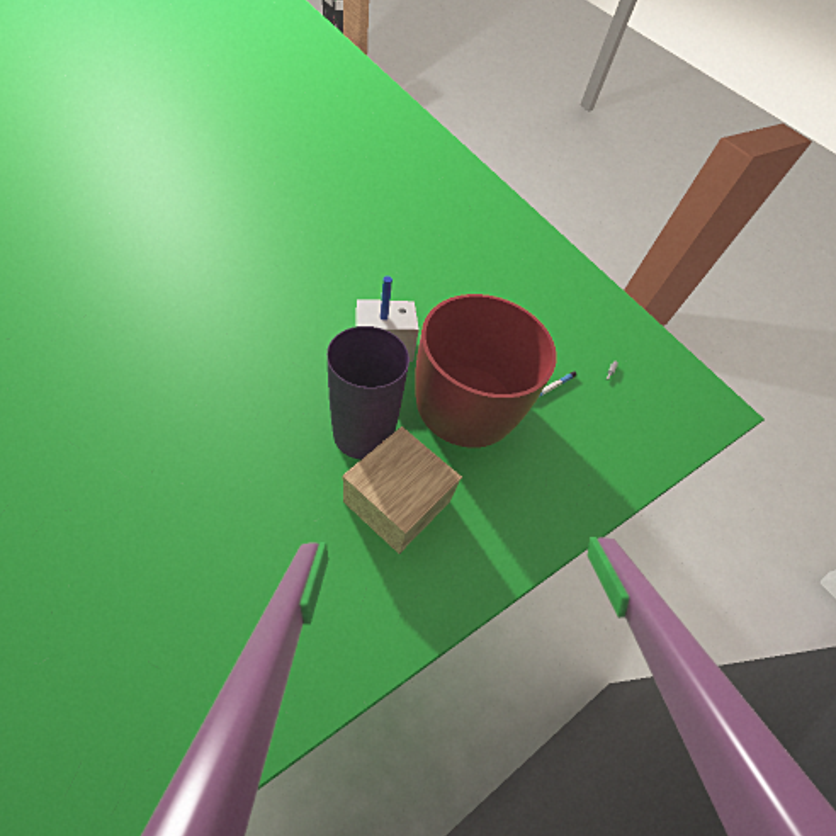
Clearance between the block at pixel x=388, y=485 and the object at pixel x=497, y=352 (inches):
1.7
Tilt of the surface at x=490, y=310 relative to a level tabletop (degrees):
90
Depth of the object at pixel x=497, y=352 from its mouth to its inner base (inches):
4.0
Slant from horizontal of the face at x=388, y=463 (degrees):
0
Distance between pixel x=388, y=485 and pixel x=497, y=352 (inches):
8.9
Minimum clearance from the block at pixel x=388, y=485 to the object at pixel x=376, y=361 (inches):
0.3
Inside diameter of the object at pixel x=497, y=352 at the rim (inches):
5.0
